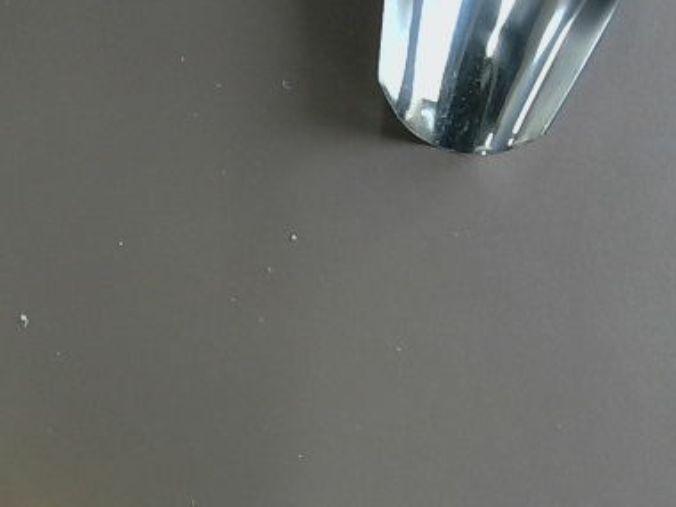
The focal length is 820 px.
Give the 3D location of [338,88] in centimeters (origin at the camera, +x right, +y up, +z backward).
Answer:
(0.0, 6.9, -34.0)

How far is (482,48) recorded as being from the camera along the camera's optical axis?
0.326 m

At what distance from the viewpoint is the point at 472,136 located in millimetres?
327

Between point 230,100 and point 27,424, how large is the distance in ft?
0.510

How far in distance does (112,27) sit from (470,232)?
0.172 metres

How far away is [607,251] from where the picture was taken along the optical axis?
330 mm

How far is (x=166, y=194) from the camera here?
34.2cm

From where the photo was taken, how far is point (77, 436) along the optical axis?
13.36 inches

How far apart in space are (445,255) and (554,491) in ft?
0.339

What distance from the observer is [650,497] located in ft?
1.063

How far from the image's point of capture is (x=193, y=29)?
13.57 inches

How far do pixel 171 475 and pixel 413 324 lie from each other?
115 mm

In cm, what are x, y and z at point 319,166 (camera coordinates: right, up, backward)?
(-0.8, 3.6, -33.8)

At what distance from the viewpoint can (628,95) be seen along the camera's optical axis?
1.089 feet

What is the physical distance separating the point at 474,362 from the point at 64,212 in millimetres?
178

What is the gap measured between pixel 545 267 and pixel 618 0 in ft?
0.351

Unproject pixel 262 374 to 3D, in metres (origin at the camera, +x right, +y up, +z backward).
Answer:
(-0.030, -0.049, -0.336)

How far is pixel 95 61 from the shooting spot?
0.346m
